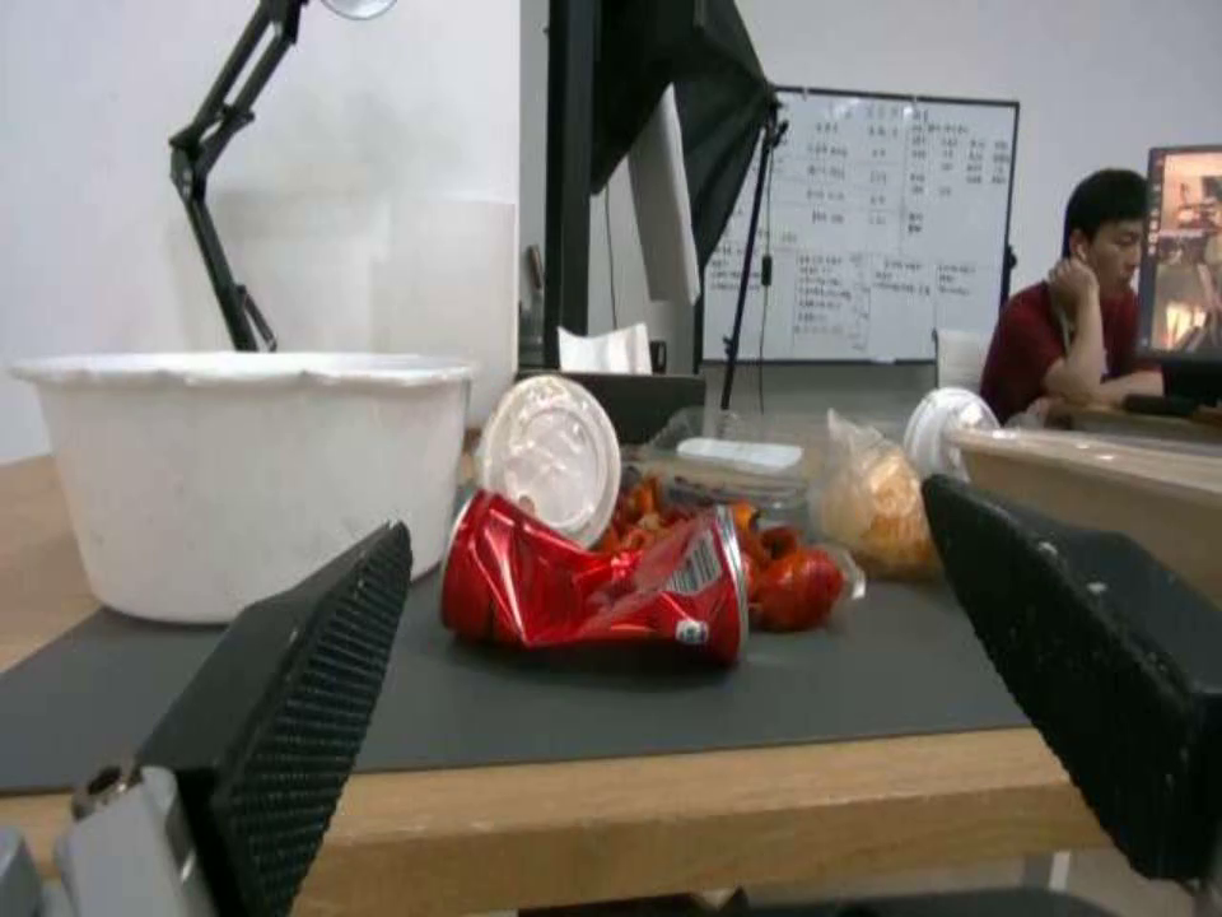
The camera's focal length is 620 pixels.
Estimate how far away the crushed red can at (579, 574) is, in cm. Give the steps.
Physical span ≈ 12.8 cm
Edges: (444, 565), (745, 586)
Span in the image = √((745 − 444)² + (586 − 565)²) = 302 px
Distance from the camera = focal length × physical span ÷ span in the image = 620 × 12.8 ÷ 302 = 26.3 cm
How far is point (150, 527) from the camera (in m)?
0.273
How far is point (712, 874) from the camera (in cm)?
19.5
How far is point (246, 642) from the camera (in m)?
0.083
